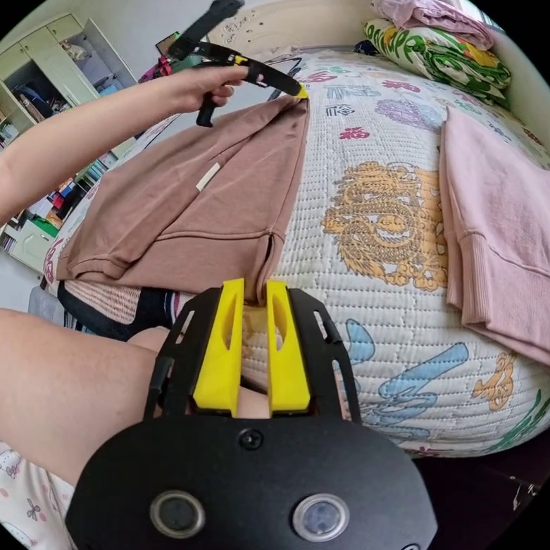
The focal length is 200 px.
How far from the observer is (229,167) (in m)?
0.274

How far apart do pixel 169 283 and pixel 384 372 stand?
229 mm

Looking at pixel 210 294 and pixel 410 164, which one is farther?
pixel 410 164

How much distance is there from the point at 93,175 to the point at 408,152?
3042 mm

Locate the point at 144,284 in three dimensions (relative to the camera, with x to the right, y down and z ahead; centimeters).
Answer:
(-16.5, 1.0, 22.0)

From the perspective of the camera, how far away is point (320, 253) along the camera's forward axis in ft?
0.619

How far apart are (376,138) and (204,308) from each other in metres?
0.346

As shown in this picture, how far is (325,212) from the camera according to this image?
214mm

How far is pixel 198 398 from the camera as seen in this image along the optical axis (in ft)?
0.184

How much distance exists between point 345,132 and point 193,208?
0.274m

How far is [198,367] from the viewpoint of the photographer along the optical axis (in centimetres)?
6.6

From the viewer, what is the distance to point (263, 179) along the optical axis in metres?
0.249

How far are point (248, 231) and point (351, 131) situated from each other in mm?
264

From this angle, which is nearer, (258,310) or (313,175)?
(258,310)

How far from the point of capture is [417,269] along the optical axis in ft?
0.521

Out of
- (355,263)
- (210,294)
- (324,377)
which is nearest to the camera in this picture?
(324,377)

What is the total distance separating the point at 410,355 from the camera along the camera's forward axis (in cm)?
13.4

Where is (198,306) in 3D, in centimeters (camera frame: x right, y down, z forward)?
(-3.8, 1.5, 9.3)

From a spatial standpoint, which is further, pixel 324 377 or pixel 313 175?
pixel 313 175

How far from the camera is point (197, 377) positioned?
2.47 inches

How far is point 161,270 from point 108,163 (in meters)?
2.973

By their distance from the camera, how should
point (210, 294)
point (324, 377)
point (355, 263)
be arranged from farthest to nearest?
point (355, 263) → point (210, 294) → point (324, 377)

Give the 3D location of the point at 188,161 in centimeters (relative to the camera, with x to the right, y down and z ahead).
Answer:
(-13.5, -18.5, 27.8)
